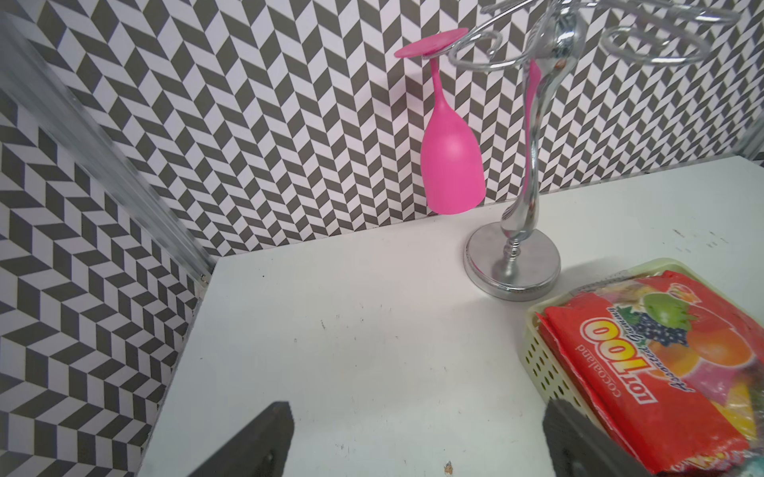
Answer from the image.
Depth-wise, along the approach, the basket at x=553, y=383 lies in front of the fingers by 0.130 metres.
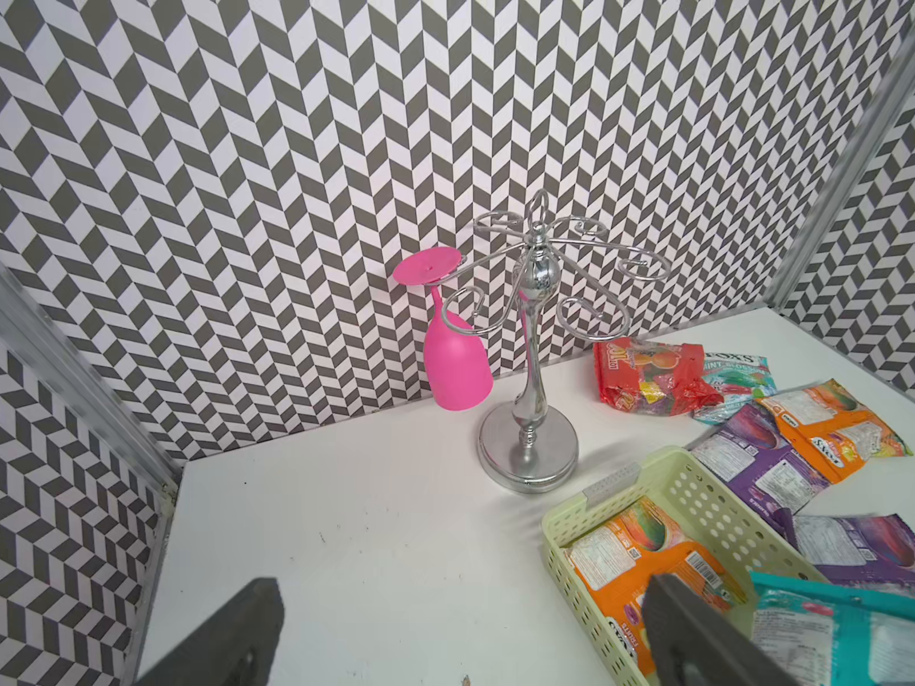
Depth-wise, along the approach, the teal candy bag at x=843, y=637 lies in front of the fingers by 0.126 metres.
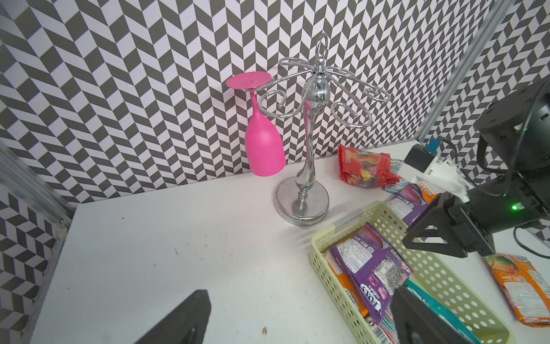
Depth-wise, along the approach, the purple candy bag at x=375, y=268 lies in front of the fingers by 0.205 metres.
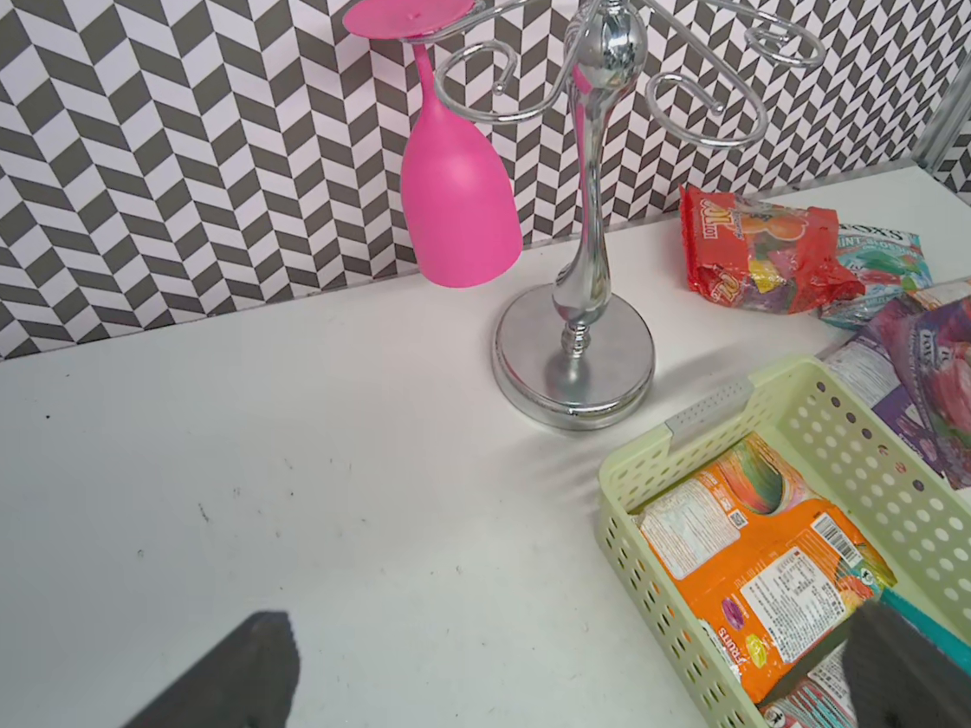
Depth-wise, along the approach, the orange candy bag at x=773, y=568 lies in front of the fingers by 0.229 metres.
